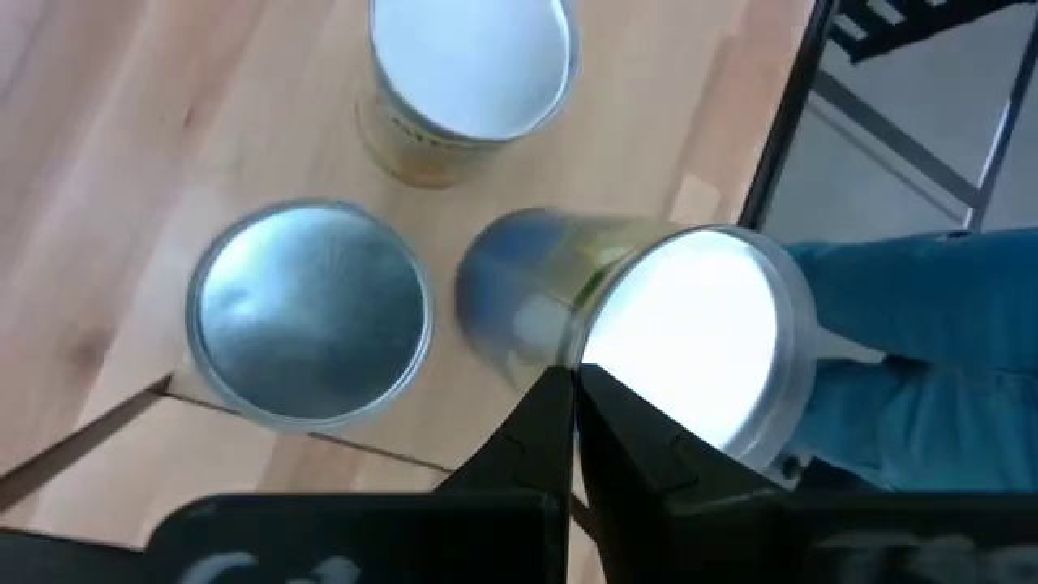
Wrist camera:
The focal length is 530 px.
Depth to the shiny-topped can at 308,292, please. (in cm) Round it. 15
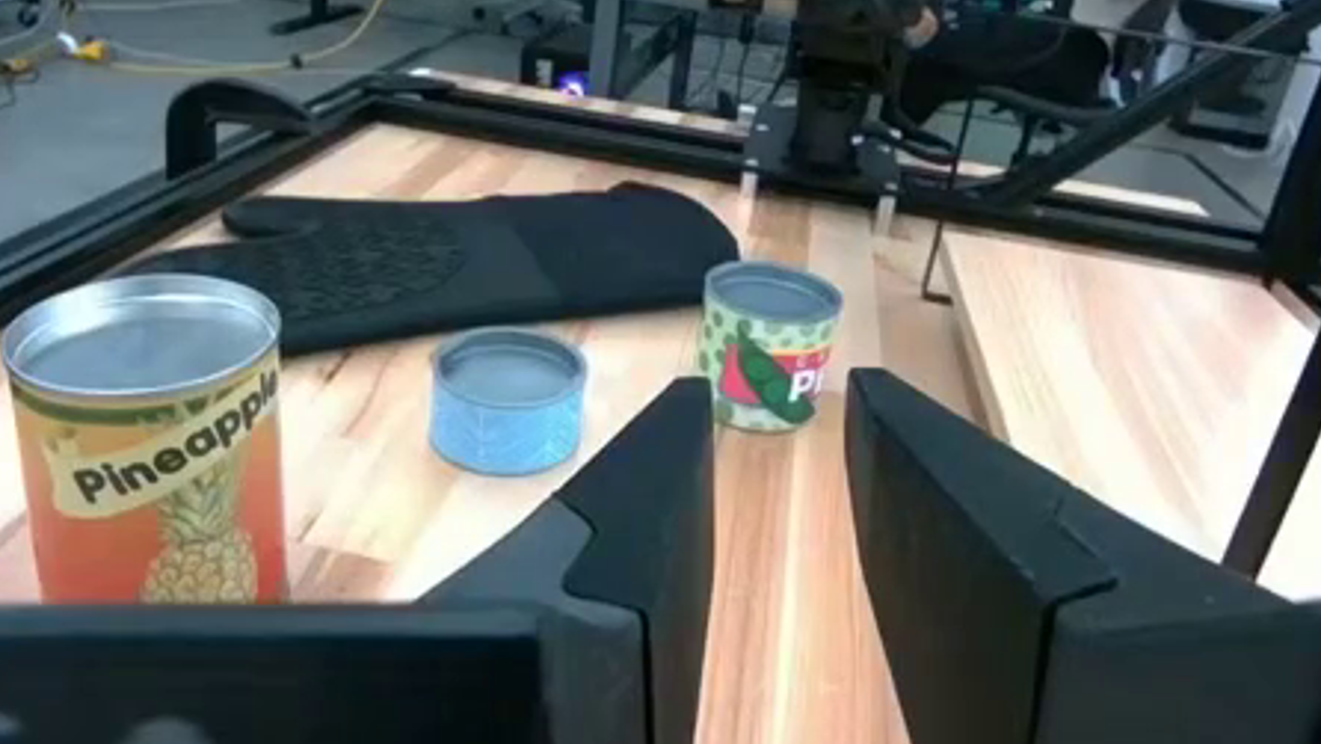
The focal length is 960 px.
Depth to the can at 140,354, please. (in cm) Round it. 26
